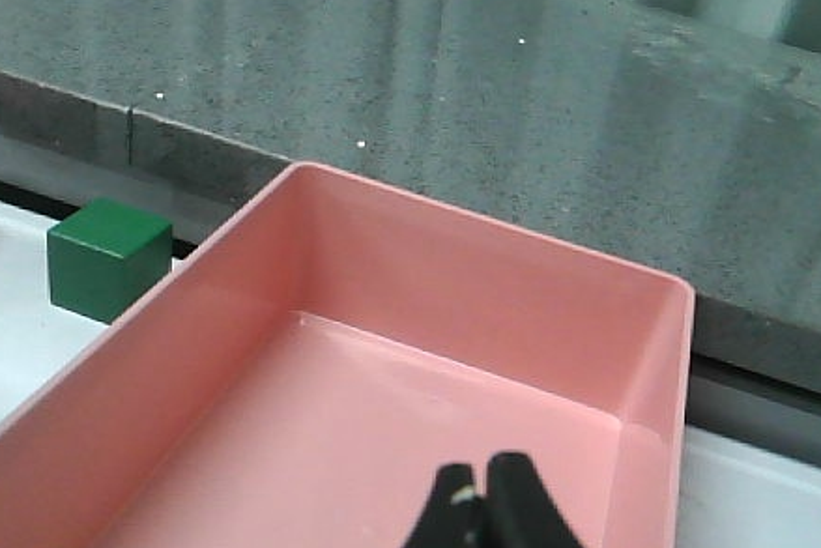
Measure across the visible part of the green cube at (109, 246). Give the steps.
Actual size ≈ 6.6 cm
Endpoints: (87, 314), (123, 206)
Size in the image = √((123 - 87)² + (314 - 206)²) = 114 px
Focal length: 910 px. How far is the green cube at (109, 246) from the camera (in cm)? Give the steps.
Distance = focal length · actual size / size in the image = 910 · 6.6 / 114 = 52.7 cm
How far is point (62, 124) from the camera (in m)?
0.561
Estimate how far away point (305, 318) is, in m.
0.561
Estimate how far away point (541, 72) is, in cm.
77.0
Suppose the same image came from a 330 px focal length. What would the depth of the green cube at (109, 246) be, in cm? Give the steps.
Distance = focal length · actual size / size in the image = 330 · 6.6 / 114 = 19.1 cm
